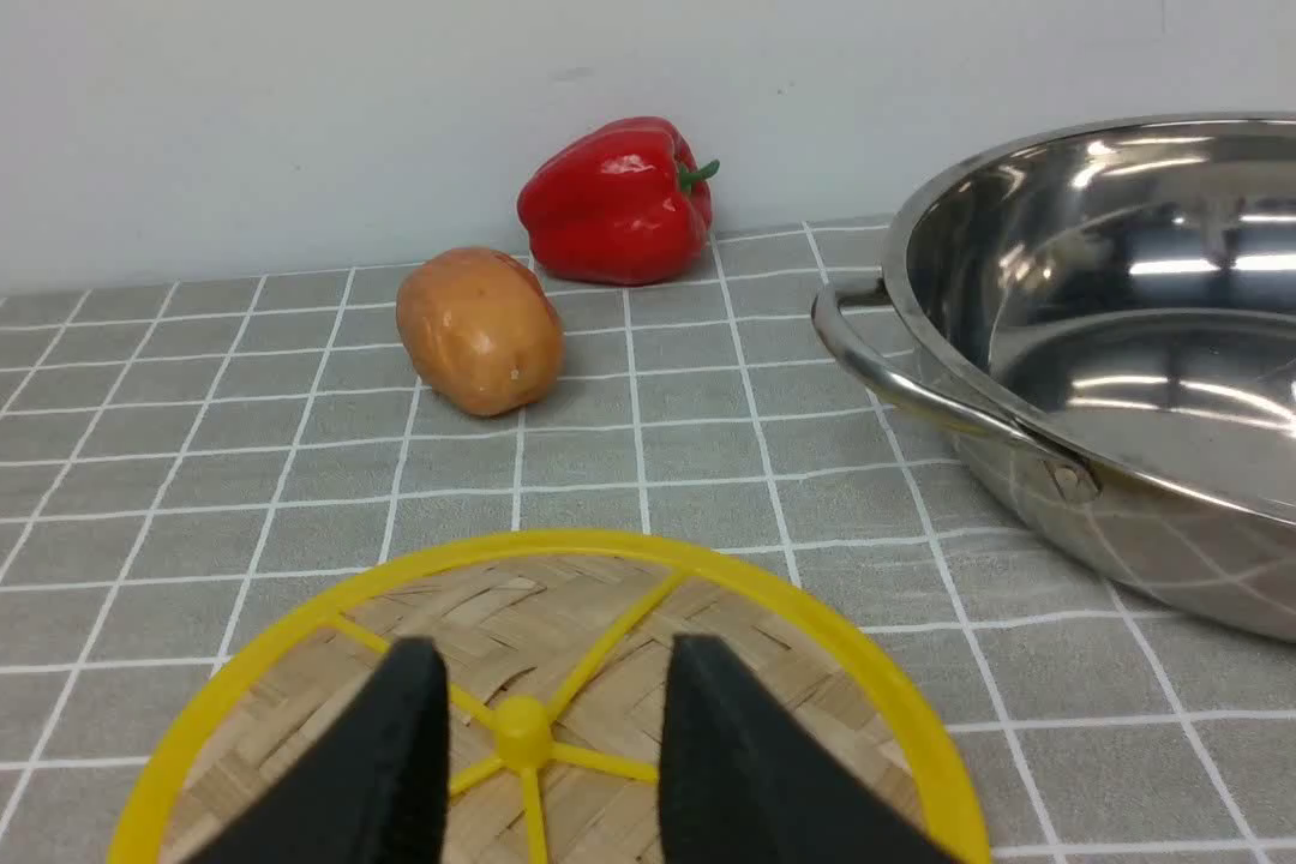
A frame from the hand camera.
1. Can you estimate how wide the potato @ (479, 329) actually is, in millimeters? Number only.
60
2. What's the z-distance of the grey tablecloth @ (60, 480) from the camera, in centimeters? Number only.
44.3
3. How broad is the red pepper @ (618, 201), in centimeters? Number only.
9.3
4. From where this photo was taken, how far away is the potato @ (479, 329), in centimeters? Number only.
41.7
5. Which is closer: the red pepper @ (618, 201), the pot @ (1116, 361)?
pot
